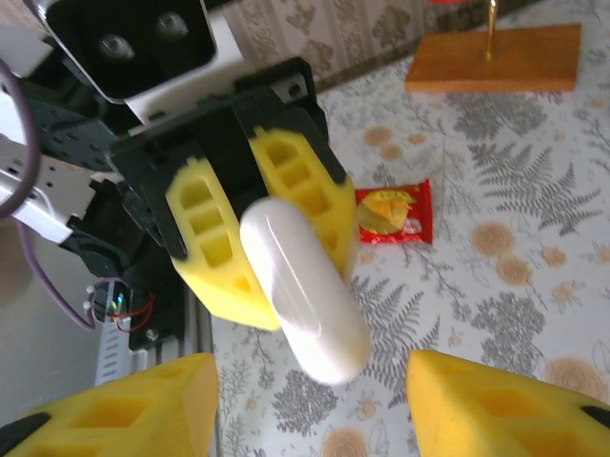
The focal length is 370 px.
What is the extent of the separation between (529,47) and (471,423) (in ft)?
1.950

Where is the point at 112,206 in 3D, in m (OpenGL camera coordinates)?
(-0.202, 0.023, -0.383)

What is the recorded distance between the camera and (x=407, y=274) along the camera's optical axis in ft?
1.281

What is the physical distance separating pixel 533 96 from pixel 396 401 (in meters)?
0.413

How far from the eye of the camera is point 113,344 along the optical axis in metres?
0.456

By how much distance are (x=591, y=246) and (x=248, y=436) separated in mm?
370

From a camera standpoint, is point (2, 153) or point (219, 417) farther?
point (219, 417)

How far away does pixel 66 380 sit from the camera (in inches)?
17.61

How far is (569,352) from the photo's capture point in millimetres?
306

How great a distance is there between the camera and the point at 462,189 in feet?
1.404

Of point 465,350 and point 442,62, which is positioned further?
point 442,62

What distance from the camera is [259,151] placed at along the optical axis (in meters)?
0.136

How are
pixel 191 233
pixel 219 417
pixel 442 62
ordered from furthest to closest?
pixel 442 62
pixel 219 417
pixel 191 233

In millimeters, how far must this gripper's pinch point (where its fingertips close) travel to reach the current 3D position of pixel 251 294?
34

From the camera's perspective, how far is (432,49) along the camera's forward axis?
566 millimetres

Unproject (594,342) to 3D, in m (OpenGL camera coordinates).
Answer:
(0.238, -0.095, -0.305)

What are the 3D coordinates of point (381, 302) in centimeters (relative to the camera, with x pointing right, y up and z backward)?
(7.6, -7.6, -38.2)

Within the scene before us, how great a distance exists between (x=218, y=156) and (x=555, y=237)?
0.350m

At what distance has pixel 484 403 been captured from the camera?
0.229 feet

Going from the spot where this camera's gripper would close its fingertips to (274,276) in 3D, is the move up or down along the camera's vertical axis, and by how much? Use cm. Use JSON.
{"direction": "up", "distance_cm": 2.2}

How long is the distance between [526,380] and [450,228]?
35.3cm

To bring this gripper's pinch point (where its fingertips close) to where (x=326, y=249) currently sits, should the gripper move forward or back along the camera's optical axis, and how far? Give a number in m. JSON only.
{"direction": "forward", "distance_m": 0.028}

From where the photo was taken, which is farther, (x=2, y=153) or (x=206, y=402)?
(x=2, y=153)

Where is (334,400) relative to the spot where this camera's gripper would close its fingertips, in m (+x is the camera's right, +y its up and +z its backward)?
(0.023, -0.124, -0.249)

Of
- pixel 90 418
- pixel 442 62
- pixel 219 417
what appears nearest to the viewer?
pixel 90 418

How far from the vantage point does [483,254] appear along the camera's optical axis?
377 mm

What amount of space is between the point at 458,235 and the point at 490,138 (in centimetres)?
14.8
